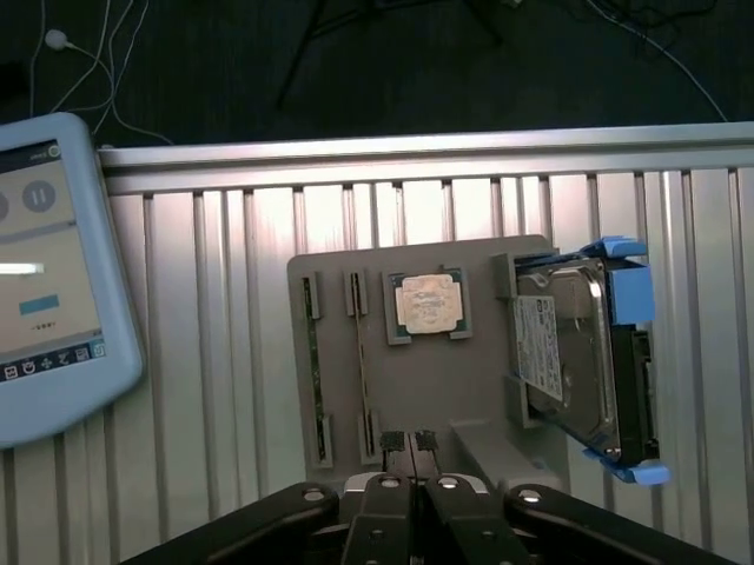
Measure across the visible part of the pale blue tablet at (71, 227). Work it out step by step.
Real span: about 22.3 cm
Edges: (71, 115), (71, 423)
Span in the image = 423 - 115 = 308 px
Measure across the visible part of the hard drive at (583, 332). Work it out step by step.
Real span: about 10.5 cm
Edges: (581, 250), (588, 448)
Span in the image = sqrt((588 - 581)^2 + (448 - 250)^2) = 198 px
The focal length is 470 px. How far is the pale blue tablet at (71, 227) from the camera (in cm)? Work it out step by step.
Depth = focal length * real span / span in the image = 470 * 22.3 / 308 = 34.0 cm
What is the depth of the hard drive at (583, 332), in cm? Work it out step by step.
Depth = focal length * real span / span in the image = 470 * 10.5 / 198 = 24.9 cm
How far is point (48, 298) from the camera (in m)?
0.333
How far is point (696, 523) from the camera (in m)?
0.374
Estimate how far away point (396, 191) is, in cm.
37.7
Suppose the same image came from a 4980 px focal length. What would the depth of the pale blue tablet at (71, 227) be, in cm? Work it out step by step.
Depth = focal length * real span / span in the image = 4980 * 22.3 / 308 = 360.6 cm
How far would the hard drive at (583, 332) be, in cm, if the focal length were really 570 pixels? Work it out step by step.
Depth = focal length * real span / span in the image = 570 * 10.5 / 198 = 30.2 cm
